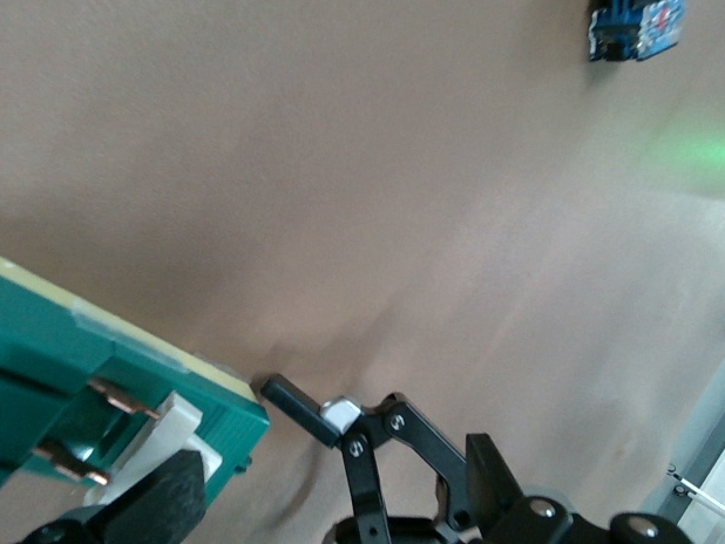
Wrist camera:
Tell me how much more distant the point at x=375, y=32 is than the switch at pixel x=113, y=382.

1.7 inches

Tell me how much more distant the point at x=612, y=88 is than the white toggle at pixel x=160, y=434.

5.1 inches

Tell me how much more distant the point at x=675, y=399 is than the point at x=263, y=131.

12.7 inches

